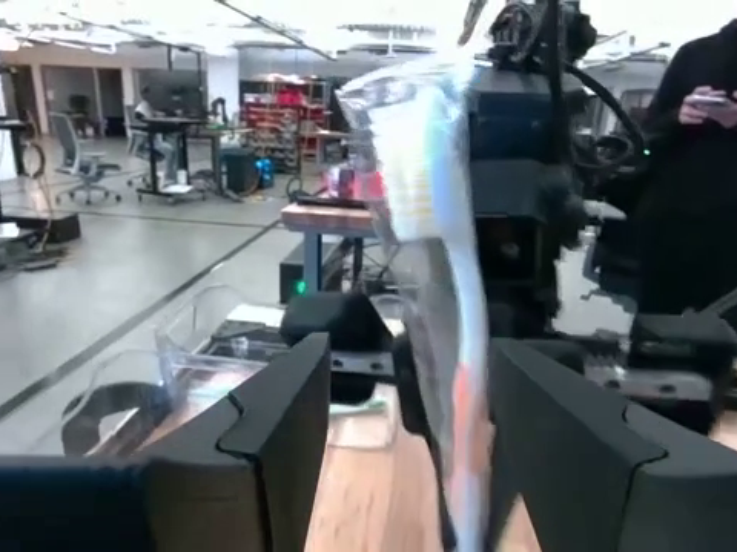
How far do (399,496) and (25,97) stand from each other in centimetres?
572.3

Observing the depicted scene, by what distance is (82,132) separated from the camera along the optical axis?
17.514ft

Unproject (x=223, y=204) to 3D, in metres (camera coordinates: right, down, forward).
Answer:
(-1.695, -0.834, 5.808)

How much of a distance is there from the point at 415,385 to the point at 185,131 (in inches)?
243.06

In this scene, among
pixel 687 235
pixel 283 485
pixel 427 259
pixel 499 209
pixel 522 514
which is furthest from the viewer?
pixel 687 235

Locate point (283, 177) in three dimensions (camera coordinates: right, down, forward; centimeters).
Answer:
(-103.9, -120.8, 607.6)

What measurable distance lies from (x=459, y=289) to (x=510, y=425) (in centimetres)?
3.9

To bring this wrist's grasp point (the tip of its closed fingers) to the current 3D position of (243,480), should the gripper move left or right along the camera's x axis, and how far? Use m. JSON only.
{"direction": "left", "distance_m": 0.023}

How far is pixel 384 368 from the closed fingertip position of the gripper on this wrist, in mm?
120

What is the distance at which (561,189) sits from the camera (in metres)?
0.200

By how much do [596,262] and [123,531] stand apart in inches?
98.24

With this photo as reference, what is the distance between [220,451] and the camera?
60 millimetres

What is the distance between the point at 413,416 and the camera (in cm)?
21.9

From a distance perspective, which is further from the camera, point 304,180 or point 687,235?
point 304,180

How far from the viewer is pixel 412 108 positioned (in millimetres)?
114

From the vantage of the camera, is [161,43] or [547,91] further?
[161,43]

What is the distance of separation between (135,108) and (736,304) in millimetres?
6040

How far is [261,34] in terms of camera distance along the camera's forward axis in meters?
5.501

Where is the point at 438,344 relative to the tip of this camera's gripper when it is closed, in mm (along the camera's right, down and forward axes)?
(9, -2, 21)

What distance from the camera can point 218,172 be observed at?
5918 millimetres

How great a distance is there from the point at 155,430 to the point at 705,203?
1736 millimetres

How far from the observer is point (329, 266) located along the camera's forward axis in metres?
1.973

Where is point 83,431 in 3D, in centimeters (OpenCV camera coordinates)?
(-27.3, 15.0, 47.1)

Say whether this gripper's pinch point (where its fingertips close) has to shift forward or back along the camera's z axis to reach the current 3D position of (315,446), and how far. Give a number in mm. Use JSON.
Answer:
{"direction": "back", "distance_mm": 21}

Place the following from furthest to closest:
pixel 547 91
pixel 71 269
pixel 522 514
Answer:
pixel 71 269
pixel 522 514
pixel 547 91

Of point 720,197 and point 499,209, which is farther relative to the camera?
point 720,197

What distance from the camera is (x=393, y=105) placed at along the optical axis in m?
0.115
